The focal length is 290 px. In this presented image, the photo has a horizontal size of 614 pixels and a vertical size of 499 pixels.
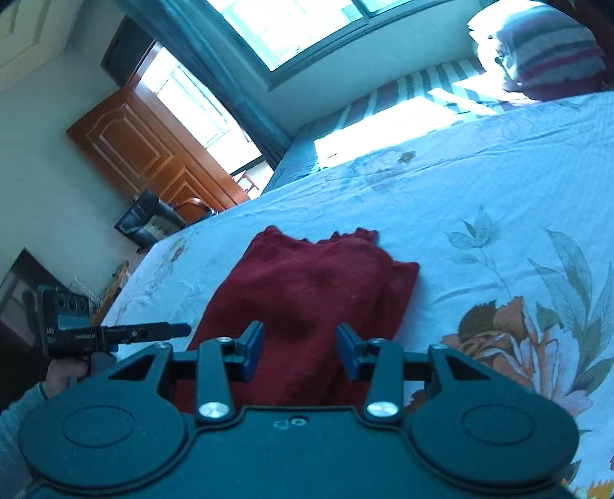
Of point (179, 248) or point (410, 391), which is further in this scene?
point (179, 248)

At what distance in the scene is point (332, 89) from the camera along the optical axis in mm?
1623

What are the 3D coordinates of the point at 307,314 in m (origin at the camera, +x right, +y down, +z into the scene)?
(0.005, 0.041, 0.219)

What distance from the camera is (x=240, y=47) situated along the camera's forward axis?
1563 mm

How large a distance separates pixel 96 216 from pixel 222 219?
1.89m

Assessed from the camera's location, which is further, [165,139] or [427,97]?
[165,139]

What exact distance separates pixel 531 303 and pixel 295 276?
20.4cm

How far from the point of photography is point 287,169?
4.736ft

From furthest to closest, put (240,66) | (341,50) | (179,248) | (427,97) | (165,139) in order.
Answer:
(165,139)
(240,66)
(341,50)
(427,97)
(179,248)

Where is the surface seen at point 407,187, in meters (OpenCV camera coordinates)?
(0.136, -0.094, 0.338)

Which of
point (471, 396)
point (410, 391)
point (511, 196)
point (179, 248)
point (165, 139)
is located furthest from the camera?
point (165, 139)

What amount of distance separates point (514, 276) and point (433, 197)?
145 millimetres

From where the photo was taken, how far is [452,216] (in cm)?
26.2

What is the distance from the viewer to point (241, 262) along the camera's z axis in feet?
1.11

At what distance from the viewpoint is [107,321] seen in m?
0.83

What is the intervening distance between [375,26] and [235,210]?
1.48m

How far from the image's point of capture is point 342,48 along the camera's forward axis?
138.3 cm

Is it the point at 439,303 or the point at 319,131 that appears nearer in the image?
the point at 439,303

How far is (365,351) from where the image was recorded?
0.327ft

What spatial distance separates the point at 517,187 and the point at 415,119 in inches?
37.81

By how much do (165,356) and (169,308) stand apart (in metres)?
0.53

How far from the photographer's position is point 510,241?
0.20m

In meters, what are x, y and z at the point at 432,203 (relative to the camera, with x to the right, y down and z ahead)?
(0.148, -0.065, 0.293)
